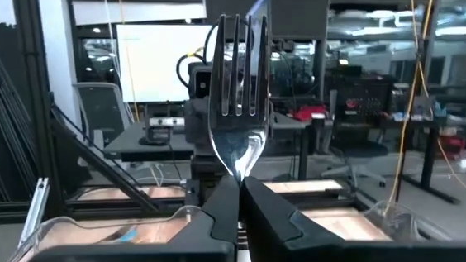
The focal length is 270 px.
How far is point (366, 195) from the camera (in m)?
2.74
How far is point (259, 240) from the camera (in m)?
0.07
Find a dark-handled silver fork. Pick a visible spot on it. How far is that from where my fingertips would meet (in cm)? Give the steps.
Where the fingertips would meet: pixel (243, 185), depth ≈ 10.9 cm
Dark-handled silver fork: pixel (239, 99), depth ≈ 11.5 cm
Forward = object depth - fingertip depth = 11.5 - 10.9 = 0.6 cm
Right of the fingertips ≈ -0.1 cm
Down from the fingertips ≈ -3.6 cm
Distance = √(forward² + right² + down²) = √(0.6² + (-0.1)² + (-3.6)²) = 3.7 cm
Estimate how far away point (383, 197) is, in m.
2.70
